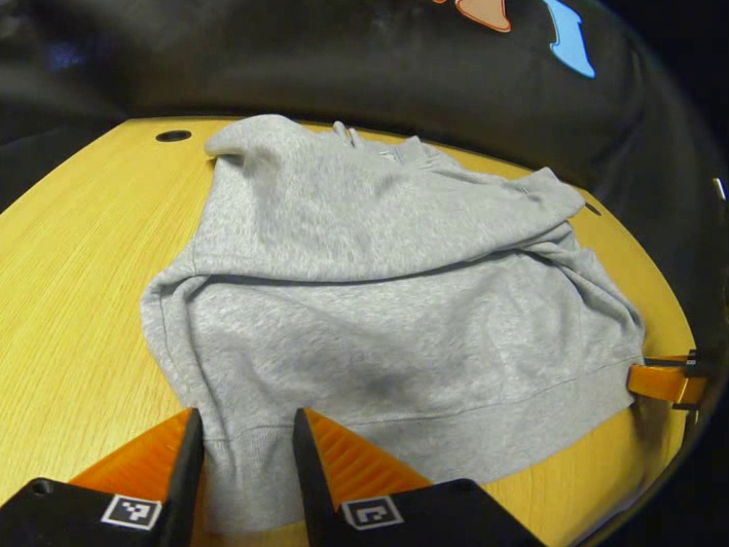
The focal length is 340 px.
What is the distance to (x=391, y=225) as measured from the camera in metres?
0.258

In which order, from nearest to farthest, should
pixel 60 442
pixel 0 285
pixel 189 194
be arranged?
pixel 60 442 → pixel 0 285 → pixel 189 194

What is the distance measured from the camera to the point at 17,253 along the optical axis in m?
0.156

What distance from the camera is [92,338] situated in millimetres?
135

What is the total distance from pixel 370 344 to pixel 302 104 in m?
0.501

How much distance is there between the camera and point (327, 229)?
0.230 metres

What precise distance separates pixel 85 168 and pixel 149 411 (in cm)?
37.0

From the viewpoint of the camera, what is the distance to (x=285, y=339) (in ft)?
0.558

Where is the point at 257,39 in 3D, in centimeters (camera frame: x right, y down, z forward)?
(-12.3, -42.3, 37.8)

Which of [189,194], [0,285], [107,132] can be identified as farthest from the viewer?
[107,132]

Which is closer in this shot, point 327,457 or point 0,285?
point 327,457

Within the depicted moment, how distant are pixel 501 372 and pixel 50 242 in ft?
1.172

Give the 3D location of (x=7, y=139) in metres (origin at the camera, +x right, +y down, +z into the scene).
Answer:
(-0.576, -0.292, 0.263)

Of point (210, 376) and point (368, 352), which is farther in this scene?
point (368, 352)

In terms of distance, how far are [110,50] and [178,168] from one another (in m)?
0.328

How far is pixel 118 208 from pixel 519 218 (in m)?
0.393

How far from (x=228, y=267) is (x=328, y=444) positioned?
0.445 feet

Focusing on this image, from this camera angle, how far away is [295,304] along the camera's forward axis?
19.1 centimetres

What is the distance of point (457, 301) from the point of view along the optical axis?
0.759 ft

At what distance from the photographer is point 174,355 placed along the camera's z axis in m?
0.139

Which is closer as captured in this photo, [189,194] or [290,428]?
[290,428]

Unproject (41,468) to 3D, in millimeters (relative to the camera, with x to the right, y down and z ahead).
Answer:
(-138, 110, 70)

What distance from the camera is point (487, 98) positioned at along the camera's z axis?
0.523 meters
